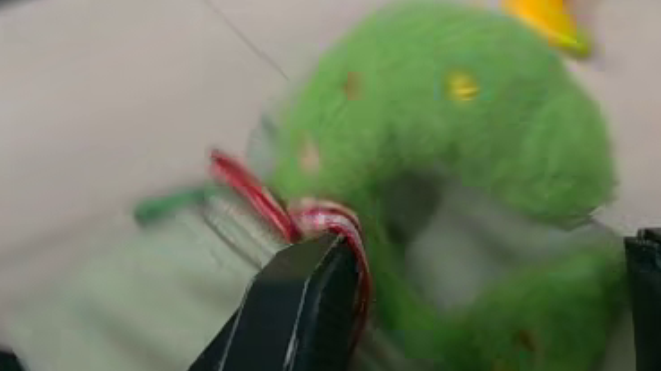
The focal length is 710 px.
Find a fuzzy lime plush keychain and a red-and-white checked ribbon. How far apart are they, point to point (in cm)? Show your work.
Fuzzy lime plush keychain: pixel (443, 95), depth ≈ 10.9 cm
Red-and-white checked ribbon: pixel (309, 217), depth ≈ 11.0 cm
Gap across the image ≈ 2.8 cm
Depth gap = 11.0 − 10.9 = 0.1 cm
Straight-line distance = √(gap across the image² + depth gap²) = √(2.8² + 0.1²) = 2.8 cm
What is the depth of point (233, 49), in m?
0.45
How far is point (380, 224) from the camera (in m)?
0.11
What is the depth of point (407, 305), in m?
0.11
